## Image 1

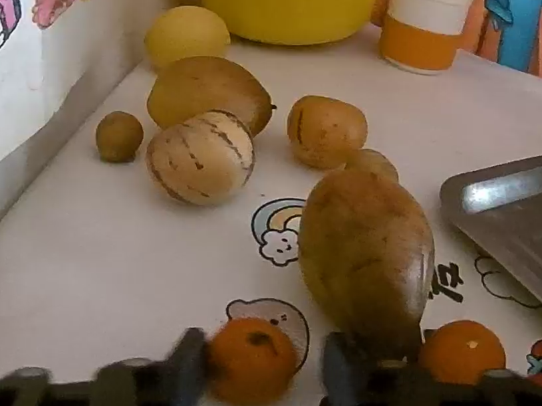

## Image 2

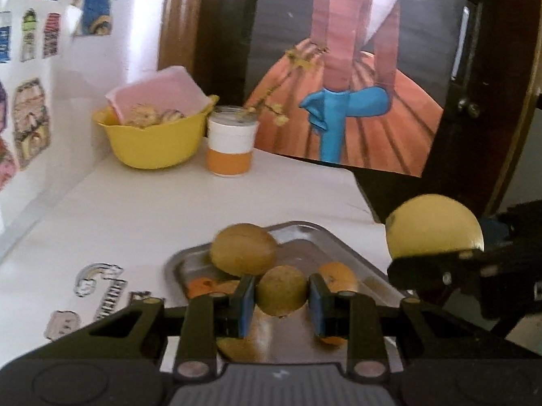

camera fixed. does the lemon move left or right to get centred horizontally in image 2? Left
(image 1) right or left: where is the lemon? Left
